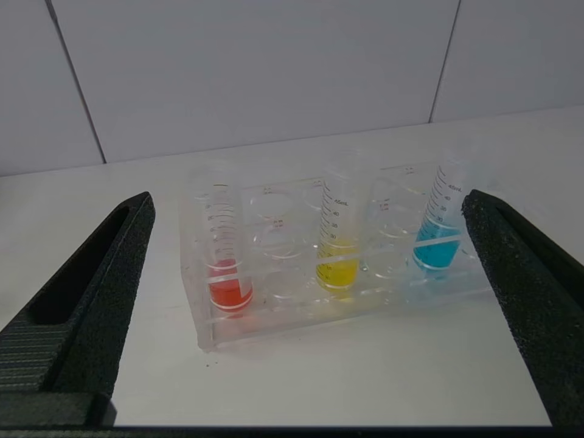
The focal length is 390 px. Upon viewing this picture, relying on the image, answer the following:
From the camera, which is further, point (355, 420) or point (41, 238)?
point (41, 238)

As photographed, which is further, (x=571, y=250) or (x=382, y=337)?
(x=571, y=250)

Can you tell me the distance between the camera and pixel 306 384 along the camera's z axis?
25.5 centimetres

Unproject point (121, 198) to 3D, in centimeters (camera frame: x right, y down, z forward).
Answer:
(-17.3, -2.1, 39.2)

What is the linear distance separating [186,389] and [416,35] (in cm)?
41.6

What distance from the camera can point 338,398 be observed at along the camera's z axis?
0.249 metres

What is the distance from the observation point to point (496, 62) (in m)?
0.484

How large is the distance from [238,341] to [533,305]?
0.221 m

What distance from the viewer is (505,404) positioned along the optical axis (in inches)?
9.80

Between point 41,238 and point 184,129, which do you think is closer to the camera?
point 41,238

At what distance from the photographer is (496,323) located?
293 mm

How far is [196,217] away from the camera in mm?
372

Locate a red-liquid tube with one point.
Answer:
(226, 268)

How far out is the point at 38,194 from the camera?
1.288ft

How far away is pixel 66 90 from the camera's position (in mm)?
378

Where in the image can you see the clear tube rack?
(330, 268)

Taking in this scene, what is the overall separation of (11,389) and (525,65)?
59.5cm

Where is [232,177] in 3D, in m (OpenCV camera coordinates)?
(-0.064, -0.044, 0.417)

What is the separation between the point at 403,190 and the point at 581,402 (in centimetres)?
34.0
